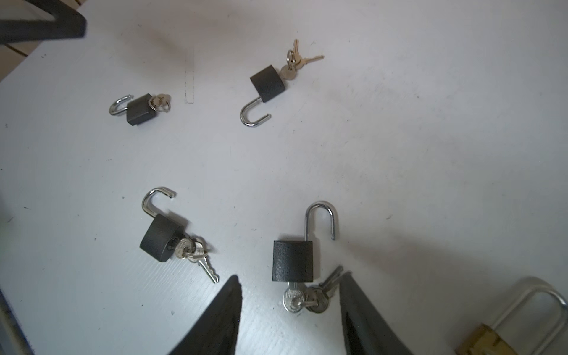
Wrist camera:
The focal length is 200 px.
Starting from the black padlock at pixel (293, 261), which way in the image do you go to reach the brass padlock at pixel (482, 342): up or down? down
For a robot that picked up the brass padlock at pixel (482, 342), which way would it carry it to reach the black padlock at pixel (293, 261), left or right in the frame? left
